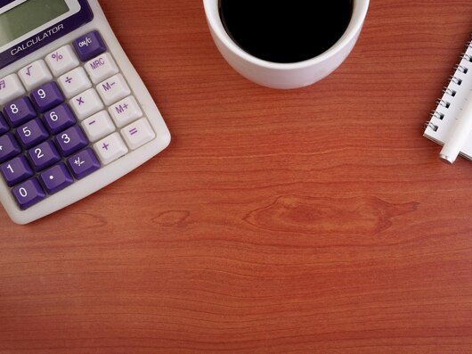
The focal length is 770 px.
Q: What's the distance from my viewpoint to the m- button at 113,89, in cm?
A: 45.1
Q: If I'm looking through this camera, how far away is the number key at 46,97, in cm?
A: 44.5
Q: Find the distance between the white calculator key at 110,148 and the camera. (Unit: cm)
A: 45.0
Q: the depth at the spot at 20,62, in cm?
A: 45.2
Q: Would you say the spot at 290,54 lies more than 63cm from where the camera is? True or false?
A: false
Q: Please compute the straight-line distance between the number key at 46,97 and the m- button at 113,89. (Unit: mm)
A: 38
